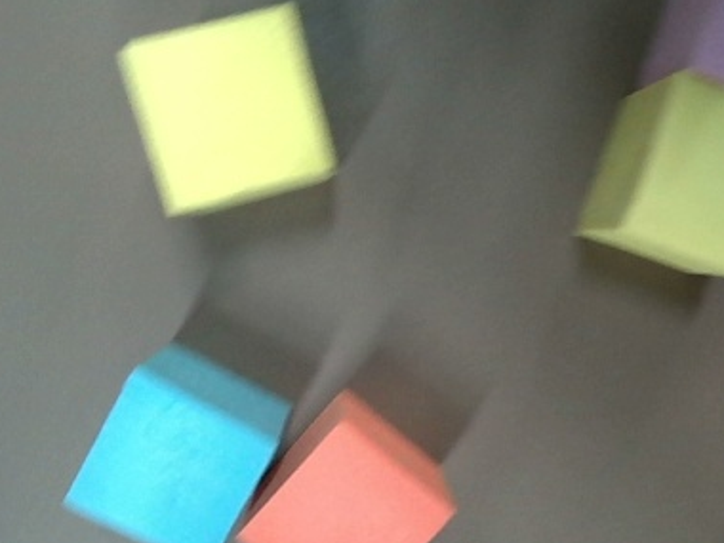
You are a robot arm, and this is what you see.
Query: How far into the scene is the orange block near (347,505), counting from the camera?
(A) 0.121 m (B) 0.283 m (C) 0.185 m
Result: B
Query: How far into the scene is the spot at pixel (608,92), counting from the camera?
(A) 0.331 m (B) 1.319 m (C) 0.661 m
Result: A
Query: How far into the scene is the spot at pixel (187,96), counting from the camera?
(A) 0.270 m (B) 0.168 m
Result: A
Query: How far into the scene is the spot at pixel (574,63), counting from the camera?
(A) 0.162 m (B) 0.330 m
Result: B
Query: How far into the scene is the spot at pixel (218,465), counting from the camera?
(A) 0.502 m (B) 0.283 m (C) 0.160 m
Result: B
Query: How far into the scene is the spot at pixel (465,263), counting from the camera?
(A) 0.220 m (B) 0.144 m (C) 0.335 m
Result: C
